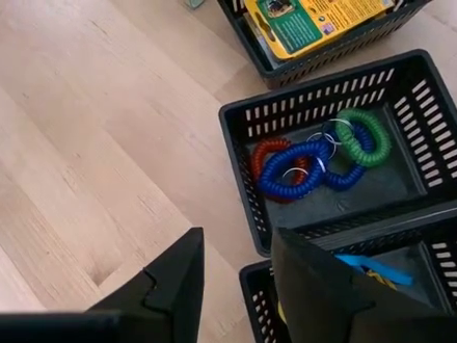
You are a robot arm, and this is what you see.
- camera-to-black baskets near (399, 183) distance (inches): 11
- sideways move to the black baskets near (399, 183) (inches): right by 6
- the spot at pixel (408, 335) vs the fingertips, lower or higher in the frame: lower
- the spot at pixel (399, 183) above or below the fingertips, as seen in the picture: above
